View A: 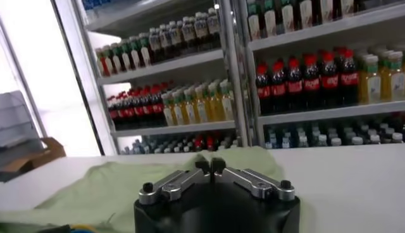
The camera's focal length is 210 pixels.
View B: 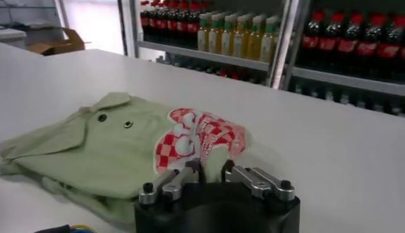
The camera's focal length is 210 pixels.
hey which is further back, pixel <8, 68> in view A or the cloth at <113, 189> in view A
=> Pixel <8, 68> in view A.
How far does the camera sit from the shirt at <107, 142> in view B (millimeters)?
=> 301mm.
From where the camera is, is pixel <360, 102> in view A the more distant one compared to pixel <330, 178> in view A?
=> Yes.
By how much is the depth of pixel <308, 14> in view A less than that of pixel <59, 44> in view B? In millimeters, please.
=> 1547mm.
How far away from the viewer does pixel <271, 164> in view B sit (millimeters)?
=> 311mm.
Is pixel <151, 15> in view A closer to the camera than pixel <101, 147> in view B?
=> No.
